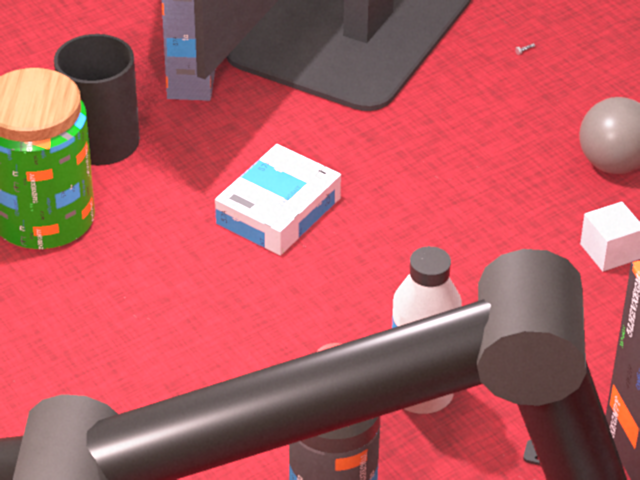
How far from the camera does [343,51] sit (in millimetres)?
1807

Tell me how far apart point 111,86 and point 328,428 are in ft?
2.101

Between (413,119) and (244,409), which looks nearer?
(244,409)

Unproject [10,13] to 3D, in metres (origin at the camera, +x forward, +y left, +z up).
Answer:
(1.861, 0.297, 0.217)

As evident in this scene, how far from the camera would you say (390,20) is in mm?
1843

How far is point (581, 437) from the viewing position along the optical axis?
1.113 m

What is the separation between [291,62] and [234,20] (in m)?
0.204

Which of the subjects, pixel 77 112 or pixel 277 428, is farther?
pixel 77 112

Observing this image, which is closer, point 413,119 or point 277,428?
point 277,428

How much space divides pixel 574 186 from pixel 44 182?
460 millimetres

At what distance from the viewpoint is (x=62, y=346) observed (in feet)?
5.058

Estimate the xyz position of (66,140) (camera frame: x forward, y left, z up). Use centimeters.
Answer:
(155.0, 20.2, 7.9)

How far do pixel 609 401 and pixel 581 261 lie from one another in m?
0.191

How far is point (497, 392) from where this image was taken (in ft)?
3.525

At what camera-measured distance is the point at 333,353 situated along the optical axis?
3.532 feet

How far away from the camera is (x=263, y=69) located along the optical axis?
178.6cm

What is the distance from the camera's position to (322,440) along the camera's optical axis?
4.392ft
